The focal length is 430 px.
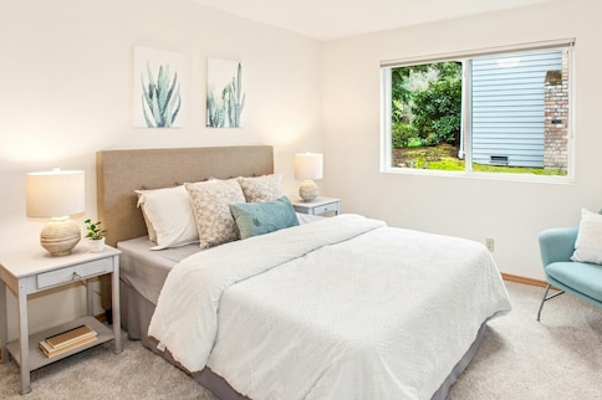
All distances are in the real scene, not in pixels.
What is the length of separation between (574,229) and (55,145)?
12.2 feet

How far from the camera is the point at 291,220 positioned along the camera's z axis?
320 centimetres

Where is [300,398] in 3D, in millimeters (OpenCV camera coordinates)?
(1, 766, 1668)

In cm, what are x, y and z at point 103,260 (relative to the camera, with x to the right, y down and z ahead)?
(-119, 37, 270)

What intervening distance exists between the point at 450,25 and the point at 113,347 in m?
3.86

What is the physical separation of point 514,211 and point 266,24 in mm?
2974

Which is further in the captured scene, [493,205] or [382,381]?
[493,205]

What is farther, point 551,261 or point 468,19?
point 468,19

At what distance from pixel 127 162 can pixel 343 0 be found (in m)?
2.13

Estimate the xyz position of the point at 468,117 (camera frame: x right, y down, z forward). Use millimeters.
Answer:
(1653, -817, 4085)

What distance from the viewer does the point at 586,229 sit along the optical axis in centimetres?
294

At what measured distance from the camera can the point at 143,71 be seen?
3327 mm

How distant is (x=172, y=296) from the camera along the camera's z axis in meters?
2.36

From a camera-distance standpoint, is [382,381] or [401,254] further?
[401,254]

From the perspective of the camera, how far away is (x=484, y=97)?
157 inches

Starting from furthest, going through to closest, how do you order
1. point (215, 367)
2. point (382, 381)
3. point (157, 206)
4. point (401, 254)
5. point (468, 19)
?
point (468, 19) → point (157, 206) → point (401, 254) → point (215, 367) → point (382, 381)

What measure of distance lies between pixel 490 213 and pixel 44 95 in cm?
368

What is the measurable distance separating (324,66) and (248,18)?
4.03 ft

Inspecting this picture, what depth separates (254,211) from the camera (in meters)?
3.01

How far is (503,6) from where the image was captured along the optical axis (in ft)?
11.6

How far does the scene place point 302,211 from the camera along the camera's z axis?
4.22 metres

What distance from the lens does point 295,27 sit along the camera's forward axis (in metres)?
4.36

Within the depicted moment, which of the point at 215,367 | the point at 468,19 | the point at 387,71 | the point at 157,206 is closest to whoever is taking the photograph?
the point at 215,367
